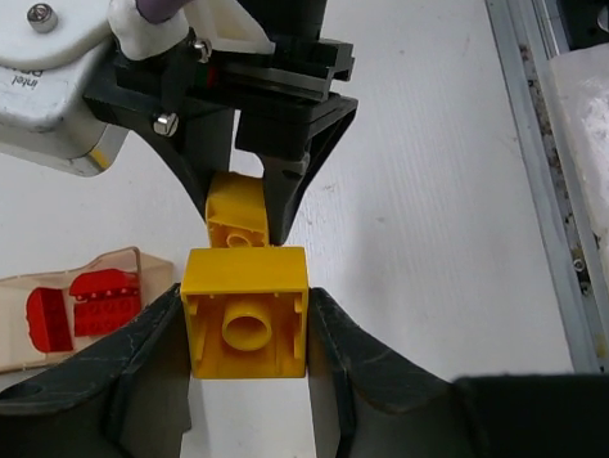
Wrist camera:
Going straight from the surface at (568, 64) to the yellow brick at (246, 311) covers 387mm.
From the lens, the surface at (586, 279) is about 381mm away.
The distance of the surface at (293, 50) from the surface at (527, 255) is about 300mm.
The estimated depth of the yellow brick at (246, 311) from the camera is 126mm.
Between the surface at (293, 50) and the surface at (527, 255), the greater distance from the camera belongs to the surface at (527, 255).
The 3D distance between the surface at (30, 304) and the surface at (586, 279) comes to 469mm.
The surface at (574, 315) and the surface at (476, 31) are 242mm apart.
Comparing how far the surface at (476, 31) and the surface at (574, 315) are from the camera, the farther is the surface at (476, 31).
